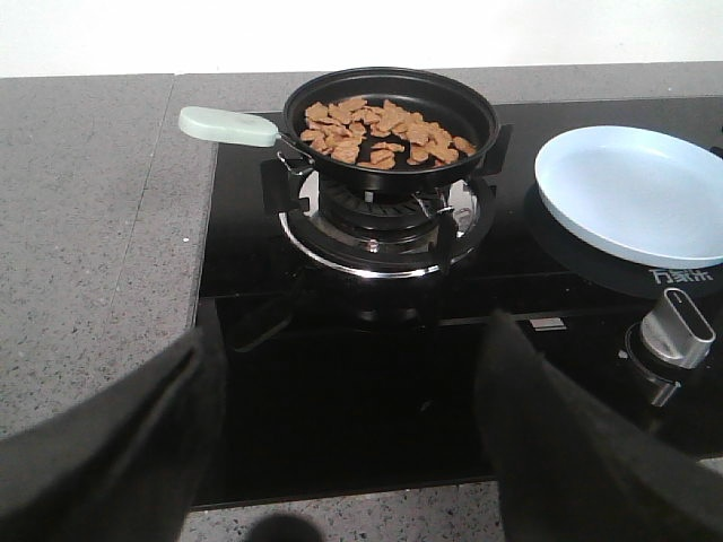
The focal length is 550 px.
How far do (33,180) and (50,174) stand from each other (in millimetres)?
15

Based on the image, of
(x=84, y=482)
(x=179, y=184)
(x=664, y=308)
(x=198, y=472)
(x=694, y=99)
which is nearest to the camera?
(x=84, y=482)

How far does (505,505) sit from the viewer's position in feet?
0.334

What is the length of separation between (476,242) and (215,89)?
1.199 ft

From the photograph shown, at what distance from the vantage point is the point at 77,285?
40.8cm

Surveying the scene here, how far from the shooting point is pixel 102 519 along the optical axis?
7.1 centimetres

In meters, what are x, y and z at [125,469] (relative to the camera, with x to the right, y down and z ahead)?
(-0.032, 0.030, 0.076)

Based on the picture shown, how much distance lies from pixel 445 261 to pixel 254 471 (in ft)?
0.635

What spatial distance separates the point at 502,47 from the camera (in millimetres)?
682

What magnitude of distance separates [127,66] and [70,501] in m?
0.667

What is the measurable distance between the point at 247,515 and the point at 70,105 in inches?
19.23

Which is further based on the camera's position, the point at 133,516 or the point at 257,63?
the point at 257,63

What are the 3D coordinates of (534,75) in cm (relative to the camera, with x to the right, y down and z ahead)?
(21.0, -20.8, 67.8)

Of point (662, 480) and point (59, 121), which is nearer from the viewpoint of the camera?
point (662, 480)

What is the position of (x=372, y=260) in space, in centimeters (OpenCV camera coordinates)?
(0.7, 1.1, 40.7)

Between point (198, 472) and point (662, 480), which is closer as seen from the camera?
point (662, 480)

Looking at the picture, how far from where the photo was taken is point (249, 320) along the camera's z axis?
1.258 ft

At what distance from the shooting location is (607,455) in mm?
76

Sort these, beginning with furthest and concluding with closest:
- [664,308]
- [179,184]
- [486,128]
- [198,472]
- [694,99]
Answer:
1. [694,99]
2. [179,184]
3. [486,128]
4. [664,308]
5. [198,472]

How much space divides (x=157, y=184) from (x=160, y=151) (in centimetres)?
5.2

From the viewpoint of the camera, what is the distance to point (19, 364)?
0.358m

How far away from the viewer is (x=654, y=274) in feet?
1.384

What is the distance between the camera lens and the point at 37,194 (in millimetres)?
484
